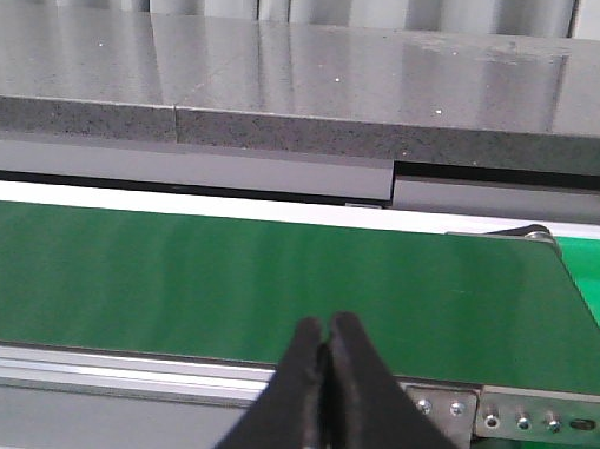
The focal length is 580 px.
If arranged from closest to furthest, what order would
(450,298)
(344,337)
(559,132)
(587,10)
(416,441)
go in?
(416,441) < (344,337) < (450,298) < (559,132) < (587,10)

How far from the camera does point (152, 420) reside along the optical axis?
0.344 metres

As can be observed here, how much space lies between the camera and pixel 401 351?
0.296 metres

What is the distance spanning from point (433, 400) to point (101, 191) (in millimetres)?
452

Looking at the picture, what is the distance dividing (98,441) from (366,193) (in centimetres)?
36.0

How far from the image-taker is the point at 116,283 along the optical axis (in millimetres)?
344

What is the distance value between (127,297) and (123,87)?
14.05 inches

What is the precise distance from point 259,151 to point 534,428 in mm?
390

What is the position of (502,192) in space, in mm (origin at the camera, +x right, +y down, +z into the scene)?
(207, -33, 586)

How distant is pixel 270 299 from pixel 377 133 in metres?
0.275

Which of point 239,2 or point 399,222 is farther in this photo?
point 239,2

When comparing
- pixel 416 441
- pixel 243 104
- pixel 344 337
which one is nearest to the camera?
pixel 416 441

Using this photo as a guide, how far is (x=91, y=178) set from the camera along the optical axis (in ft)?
2.083

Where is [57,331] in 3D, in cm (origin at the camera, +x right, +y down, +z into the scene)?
(-12.3, 5.4, 30.5)

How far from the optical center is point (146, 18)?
3.373 feet

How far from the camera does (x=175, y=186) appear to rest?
24.71 inches

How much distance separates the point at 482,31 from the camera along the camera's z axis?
107.1cm

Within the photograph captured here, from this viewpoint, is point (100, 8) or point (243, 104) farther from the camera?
point (100, 8)

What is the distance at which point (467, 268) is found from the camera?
14.51 inches

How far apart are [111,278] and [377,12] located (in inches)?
35.10

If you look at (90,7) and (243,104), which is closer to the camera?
(243,104)

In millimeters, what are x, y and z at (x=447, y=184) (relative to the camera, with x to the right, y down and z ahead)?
(151, -41, 590)

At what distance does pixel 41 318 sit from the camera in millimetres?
315
